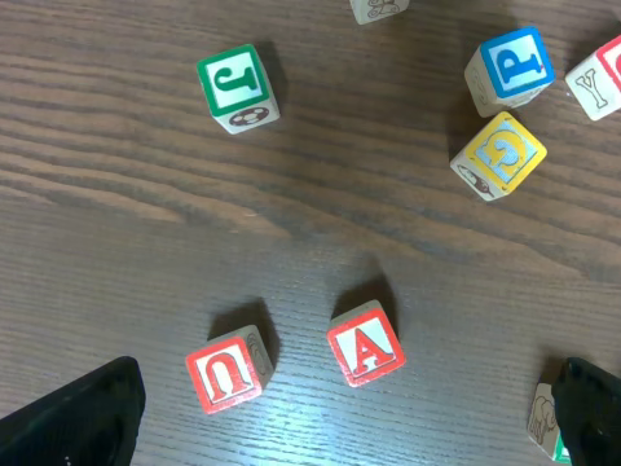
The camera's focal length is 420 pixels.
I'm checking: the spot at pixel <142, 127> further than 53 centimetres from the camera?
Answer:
No.
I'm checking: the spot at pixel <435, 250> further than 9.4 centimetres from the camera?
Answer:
Yes.
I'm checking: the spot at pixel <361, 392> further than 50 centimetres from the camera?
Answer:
No.
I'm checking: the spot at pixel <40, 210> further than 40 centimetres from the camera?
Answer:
No.
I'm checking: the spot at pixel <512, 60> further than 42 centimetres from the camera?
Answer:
No.
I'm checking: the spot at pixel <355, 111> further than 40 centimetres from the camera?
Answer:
No.
